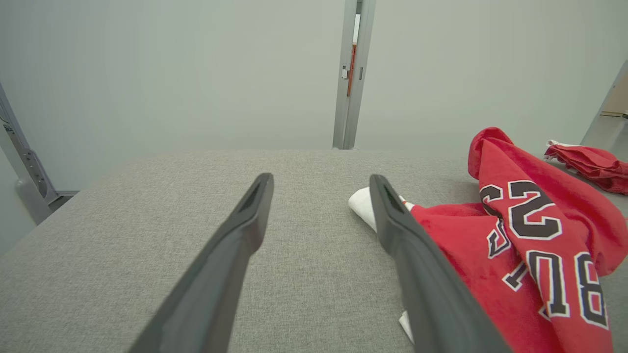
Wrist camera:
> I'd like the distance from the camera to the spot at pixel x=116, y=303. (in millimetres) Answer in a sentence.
In camera coordinates, the spot at pixel x=116, y=303 has a depth of 193 mm.
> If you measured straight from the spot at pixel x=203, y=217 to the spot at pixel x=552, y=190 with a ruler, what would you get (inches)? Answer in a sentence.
A straight line from the spot at pixel x=203, y=217 to the spot at pixel x=552, y=190 would be 16.2 in long.
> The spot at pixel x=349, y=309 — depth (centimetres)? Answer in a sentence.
Seen from the camera, the spot at pixel x=349, y=309 lies at a depth of 20.1 cm.
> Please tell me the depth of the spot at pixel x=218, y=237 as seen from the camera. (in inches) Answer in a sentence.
The spot at pixel x=218, y=237 has a depth from the camera of 2.9 in.
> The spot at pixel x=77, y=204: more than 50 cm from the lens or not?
No
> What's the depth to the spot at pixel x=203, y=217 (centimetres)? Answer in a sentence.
Along the camera's viewing axis, the spot at pixel x=203, y=217 is 28.5 cm out.
